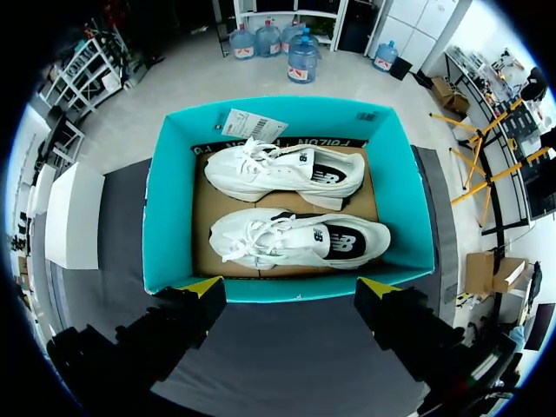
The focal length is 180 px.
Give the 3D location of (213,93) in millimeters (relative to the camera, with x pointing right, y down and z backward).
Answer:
(-750, -1158, -1359)

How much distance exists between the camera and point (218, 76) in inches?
56.14

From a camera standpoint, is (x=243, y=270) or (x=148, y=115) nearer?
(x=243, y=270)

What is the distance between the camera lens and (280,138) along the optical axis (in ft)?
1.151

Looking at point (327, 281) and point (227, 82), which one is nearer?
point (327, 281)

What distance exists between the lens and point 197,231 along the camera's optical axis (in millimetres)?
337

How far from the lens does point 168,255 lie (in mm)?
238

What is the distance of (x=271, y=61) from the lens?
149.8cm

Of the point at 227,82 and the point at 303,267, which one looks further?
the point at 227,82

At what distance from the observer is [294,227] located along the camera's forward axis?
0.260 m

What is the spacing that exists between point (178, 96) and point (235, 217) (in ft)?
6.452

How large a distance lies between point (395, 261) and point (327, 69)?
6.833 ft

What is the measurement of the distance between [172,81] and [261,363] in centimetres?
265.1

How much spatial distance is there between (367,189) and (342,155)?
0.405ft

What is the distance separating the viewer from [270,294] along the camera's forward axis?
0.198 meters

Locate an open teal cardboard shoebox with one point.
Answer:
(166, 217)

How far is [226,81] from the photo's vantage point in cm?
140.2

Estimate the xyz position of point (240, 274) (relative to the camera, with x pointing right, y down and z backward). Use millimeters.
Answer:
(-97, 114, -324)
